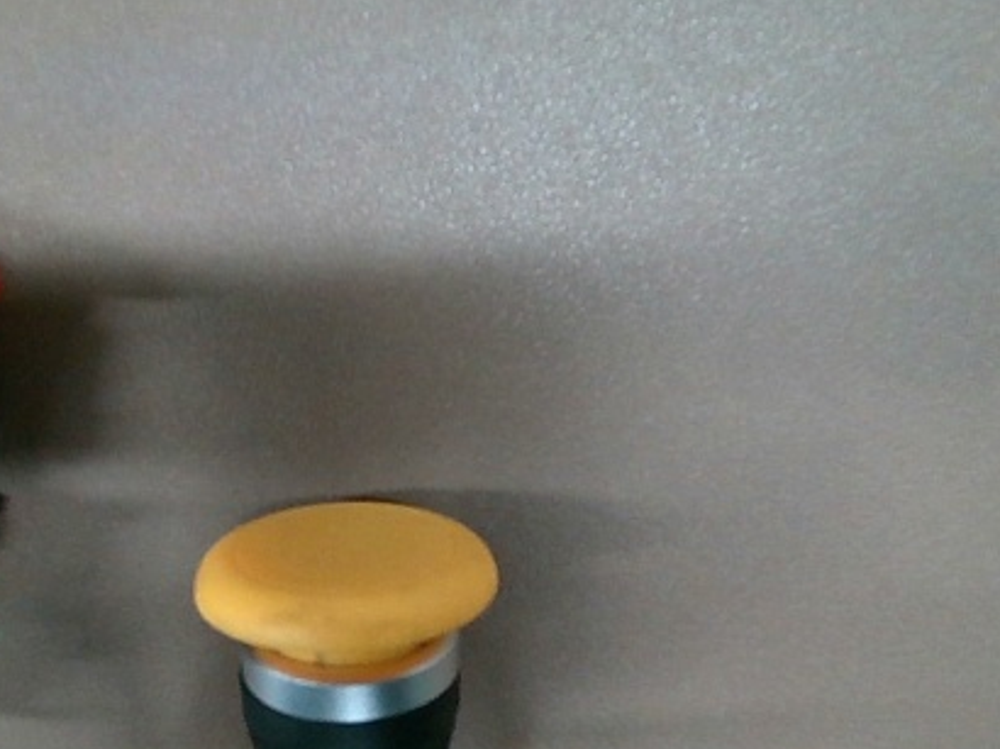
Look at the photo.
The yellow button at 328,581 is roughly 3.9 cm across.
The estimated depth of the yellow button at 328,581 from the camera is 11.9 cm.
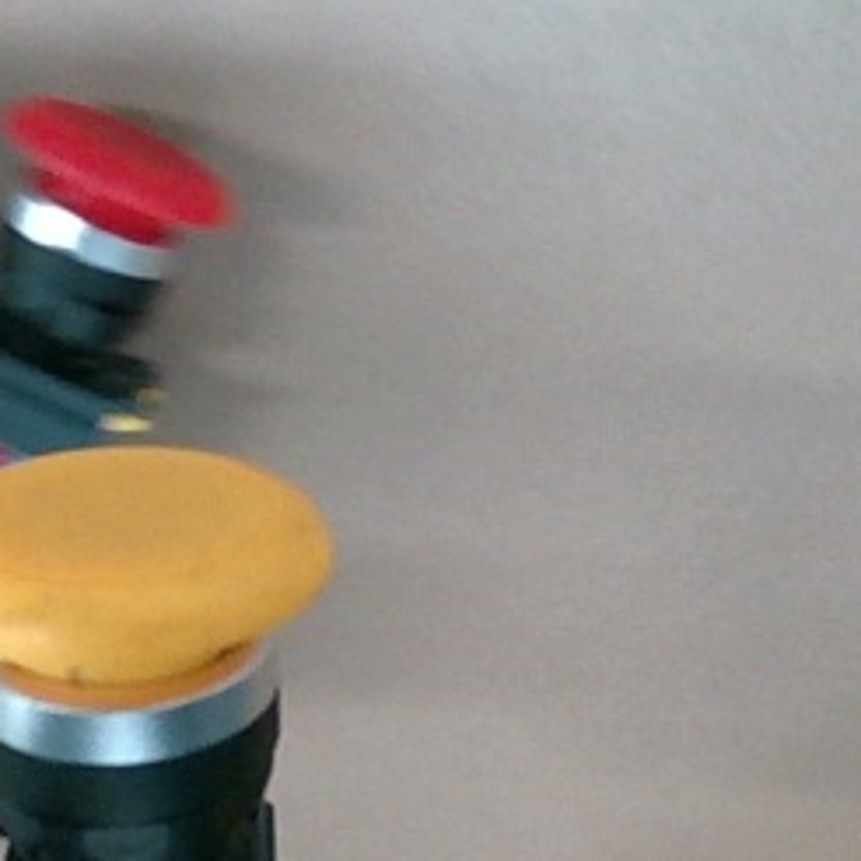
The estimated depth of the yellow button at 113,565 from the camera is 11.7 cm.
